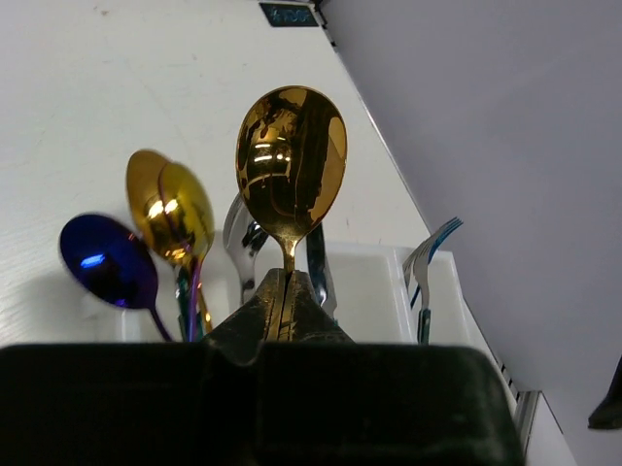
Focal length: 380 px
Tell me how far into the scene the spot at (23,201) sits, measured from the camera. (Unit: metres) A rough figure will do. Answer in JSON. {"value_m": 0.24}
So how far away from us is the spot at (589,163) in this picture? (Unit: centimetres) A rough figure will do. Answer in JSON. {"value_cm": 49}
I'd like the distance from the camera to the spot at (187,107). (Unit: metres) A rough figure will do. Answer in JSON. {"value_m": 0.34}
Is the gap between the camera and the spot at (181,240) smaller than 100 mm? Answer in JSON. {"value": false}
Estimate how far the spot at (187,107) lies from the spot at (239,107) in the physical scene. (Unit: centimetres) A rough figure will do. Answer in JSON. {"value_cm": 6}
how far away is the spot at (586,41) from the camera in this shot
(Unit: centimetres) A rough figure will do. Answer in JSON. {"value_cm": 44}
